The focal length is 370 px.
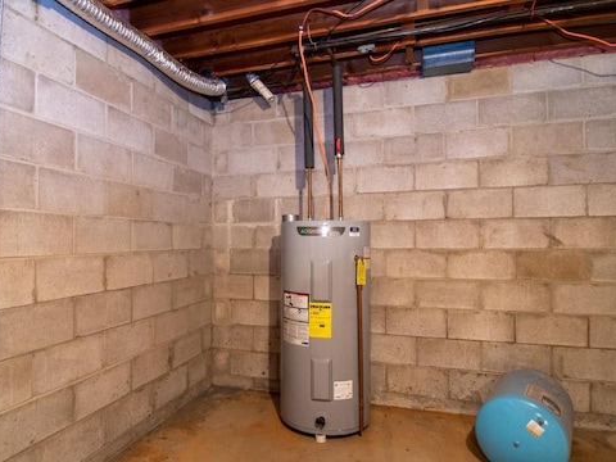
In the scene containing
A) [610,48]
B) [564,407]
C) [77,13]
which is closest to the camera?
[77,13]

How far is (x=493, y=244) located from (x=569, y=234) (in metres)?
0.38

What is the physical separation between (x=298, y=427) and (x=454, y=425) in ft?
2.91

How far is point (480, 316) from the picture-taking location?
2.25m

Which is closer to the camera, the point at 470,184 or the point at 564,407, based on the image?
the point at 564,407

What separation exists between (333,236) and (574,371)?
1.54 meters

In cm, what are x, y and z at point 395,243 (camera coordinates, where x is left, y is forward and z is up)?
(-54, 235, -8)

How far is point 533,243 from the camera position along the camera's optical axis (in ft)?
7.22

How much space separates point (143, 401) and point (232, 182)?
1481 millimetres

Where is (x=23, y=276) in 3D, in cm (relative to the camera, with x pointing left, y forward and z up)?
(107, 131, -17)

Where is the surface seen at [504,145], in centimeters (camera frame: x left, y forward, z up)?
(-114, 224, 50)

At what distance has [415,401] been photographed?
7.60 ft

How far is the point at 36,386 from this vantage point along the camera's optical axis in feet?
4.46

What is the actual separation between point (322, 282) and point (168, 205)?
3.38 feet

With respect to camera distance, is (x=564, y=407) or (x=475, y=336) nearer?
(x=564, y=407)

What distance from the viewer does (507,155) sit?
224 cm

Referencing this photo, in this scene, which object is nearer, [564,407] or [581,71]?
[564,407]

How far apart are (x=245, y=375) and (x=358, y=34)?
2.30m

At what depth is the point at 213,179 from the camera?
8.70 feet

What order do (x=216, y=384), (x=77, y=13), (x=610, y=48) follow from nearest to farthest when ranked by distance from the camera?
(x=77, y=13) < (x=610, y=48) < (x=216, y=384)

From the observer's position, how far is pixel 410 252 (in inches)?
91.9

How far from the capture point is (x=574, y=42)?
2146mm

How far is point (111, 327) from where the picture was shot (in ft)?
5.64
